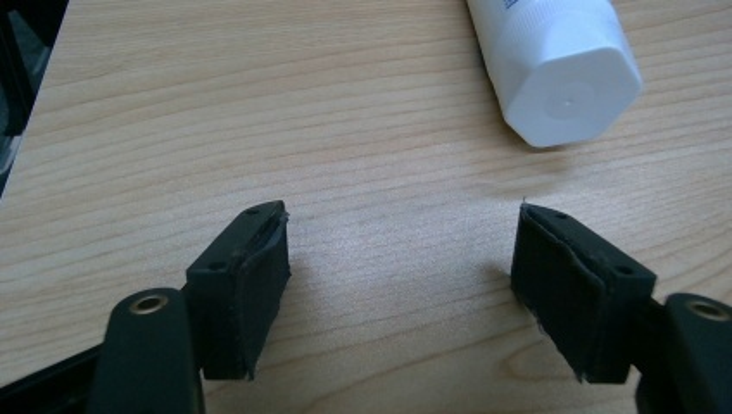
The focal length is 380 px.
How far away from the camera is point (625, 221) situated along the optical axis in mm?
117

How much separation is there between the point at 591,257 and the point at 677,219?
0.076 meters

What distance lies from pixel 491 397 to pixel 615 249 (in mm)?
48

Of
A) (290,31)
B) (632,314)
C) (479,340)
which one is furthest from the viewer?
(290,31)

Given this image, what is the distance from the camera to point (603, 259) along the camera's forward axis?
6.7 centimetres

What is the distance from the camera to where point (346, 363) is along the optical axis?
3.81 inches

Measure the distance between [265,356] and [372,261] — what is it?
0.039 m

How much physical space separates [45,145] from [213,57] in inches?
2.64

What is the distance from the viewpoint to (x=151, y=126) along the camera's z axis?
134mm

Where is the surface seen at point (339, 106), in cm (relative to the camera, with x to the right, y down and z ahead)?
(-1.0, -3.8, 14.0)

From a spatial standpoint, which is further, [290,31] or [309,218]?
[290,31]

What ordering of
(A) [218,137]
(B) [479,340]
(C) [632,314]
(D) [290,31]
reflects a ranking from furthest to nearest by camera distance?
1. (D) [290,31]
2. (A) [218,137]
3. (B) [479,340]
4. (C) [632,314]

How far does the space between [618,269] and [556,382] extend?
45 mm

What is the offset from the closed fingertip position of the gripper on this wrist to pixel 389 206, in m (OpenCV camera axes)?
(-0.002, -0.008, 0.006)

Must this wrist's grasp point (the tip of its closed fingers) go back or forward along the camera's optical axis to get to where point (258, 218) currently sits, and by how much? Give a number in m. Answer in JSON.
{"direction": "back", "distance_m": 0.029}

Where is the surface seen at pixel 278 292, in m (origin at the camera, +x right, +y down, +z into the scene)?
(-0.022, 0.021, 0.092)

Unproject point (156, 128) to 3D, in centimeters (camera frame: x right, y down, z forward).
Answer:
(-7.5, -2.8, 13.4)

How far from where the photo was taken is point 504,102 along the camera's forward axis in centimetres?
11.6

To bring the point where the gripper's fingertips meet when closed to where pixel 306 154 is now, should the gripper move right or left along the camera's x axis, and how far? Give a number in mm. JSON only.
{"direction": "left", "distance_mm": 30}

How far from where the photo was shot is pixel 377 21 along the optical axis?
16.5 centimetres

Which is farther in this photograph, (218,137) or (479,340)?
(218,137)

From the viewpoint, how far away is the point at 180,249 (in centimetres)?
11.2

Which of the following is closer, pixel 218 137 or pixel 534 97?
pixel 534 97

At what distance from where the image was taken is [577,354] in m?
0.071

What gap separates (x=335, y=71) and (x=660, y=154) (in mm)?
122

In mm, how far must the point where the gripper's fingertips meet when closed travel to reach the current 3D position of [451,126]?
48

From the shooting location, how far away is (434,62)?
5.98 inches
